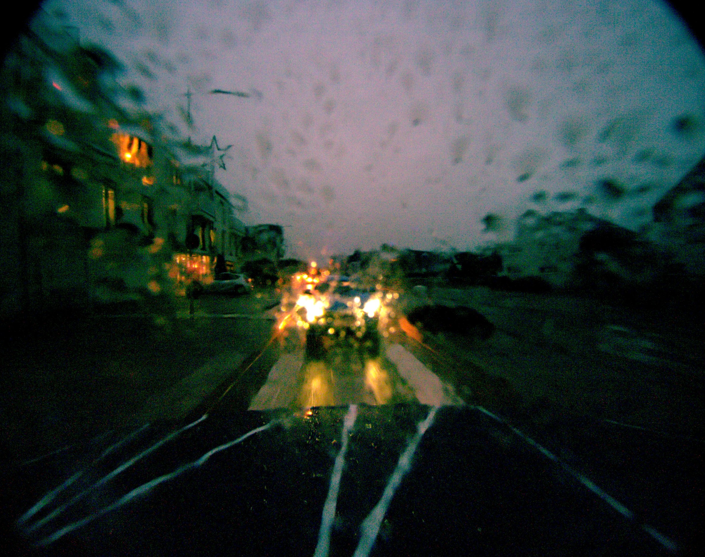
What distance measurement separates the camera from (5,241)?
297 inches

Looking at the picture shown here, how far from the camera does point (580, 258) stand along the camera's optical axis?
2680 cm

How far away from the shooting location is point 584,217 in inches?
1251

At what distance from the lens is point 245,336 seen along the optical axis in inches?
259

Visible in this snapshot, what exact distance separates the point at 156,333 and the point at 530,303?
1487cm

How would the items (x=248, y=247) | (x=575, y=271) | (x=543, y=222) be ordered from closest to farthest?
(x=575, y=271) → (x=543, y=222) → (x=248, y=247)

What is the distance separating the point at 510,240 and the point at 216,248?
37.2m

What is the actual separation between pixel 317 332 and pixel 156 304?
1137 cm

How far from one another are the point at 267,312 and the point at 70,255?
777cm

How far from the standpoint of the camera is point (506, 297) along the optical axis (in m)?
14.5

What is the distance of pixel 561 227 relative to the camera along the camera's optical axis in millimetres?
28351

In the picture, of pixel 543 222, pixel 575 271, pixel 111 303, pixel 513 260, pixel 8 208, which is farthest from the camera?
pixel 513 260

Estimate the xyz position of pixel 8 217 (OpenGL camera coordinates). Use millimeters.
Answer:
(-10658, 1959, -7637)

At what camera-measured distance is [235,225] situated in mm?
28353

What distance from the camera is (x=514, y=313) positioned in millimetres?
9743

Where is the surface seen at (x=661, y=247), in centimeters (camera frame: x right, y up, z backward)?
(2624, 290, -2112)

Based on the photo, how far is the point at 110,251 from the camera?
11494mm

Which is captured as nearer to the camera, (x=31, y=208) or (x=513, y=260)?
(x=31, y=208)

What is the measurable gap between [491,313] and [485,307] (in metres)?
1.65

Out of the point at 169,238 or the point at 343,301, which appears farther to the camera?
the point at 169,238

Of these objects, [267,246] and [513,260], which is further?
[267,246]

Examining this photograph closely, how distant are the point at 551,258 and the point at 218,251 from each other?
117 ft

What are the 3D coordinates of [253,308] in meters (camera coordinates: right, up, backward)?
(-4.63, -1.27, -11.44)
